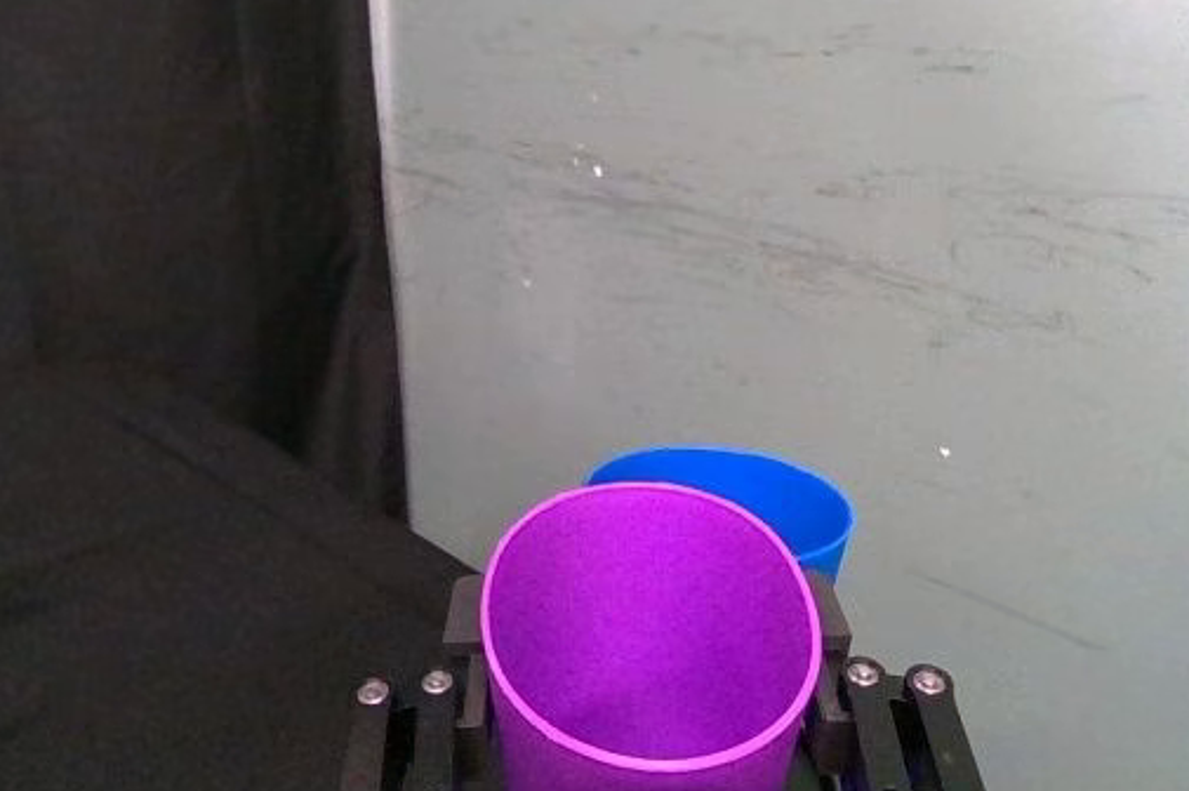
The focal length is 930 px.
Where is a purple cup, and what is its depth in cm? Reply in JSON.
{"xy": [646, 592], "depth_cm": 15.8}
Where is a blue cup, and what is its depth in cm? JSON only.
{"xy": [801, 504], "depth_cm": 23.9}
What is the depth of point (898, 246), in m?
0.59
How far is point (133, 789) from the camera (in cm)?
35.1
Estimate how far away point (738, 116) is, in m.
0.66
